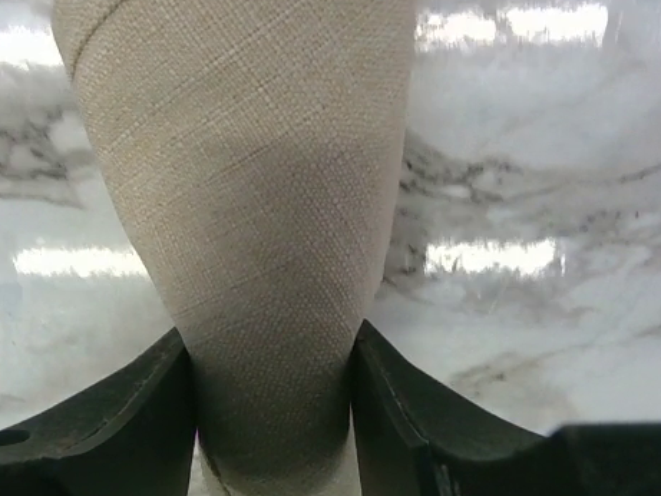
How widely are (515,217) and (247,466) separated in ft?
0.297

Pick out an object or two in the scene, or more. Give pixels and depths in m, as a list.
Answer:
- beige napkin (253,125): 0.100 m

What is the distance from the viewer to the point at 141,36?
0.095 m

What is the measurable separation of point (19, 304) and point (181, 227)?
83 mm

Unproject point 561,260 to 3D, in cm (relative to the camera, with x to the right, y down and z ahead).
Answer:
(6.0, 0.3, 15.0)

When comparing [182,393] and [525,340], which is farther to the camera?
[525,340]

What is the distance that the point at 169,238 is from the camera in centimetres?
11.2

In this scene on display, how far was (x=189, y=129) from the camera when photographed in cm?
10.0

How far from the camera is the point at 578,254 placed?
0.489 ft

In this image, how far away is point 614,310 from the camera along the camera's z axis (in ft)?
0.509

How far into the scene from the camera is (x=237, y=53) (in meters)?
0.095

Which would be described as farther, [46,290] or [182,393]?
[46,290]

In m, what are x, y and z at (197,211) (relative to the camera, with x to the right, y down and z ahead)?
(-0.026, -0.007, 0.107)

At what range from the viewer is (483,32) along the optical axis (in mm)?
129

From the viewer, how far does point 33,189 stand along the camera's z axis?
146 mm

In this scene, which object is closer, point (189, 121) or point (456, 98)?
point (189, 121)

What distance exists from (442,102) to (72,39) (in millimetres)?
81

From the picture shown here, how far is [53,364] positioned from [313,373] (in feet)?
0.307
